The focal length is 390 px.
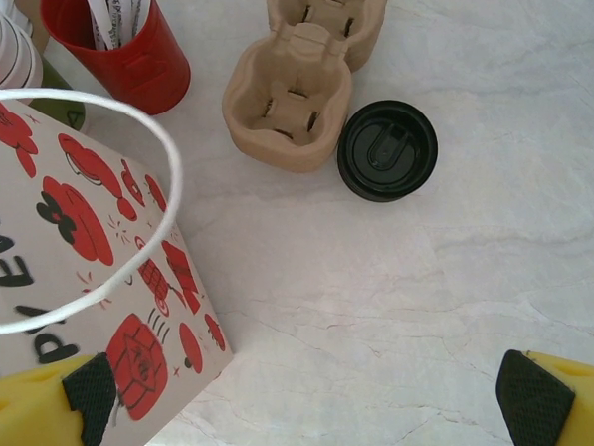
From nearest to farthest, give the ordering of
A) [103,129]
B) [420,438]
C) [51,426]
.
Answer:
[51,426]
[420,438]
[103,129]

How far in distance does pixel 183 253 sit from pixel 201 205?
6.1 cm

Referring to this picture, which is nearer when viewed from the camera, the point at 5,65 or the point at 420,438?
the point at 5,65

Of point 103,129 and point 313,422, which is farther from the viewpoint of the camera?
point 103,129

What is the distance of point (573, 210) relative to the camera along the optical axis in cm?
40.3

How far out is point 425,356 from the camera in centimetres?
38.0

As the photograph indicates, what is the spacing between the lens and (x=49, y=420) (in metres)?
0.071

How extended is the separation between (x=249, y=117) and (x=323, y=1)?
0.493 ft

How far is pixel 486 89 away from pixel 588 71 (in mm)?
117

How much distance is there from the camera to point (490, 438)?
1.196ft

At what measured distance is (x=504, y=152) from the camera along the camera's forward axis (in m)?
0.416

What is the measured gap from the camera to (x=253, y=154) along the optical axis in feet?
1.182

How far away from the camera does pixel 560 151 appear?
414 millimetres

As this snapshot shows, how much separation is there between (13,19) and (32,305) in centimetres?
37.9

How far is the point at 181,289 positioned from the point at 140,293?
71 mm

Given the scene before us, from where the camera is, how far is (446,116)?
1.393ft

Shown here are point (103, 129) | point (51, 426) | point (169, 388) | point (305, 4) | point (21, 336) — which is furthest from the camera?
point (103, 129)

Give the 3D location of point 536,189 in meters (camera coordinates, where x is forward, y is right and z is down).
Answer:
(0.408, 0.252, -0.035)

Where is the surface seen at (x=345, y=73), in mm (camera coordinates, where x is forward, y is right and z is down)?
(341, 42, -131)

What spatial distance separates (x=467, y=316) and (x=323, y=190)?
192 millimetres

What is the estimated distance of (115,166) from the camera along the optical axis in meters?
0.325

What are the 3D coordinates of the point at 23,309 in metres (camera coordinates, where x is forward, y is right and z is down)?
(0.165, -0.117, 0.037)

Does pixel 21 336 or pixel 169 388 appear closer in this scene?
pixel 21 336
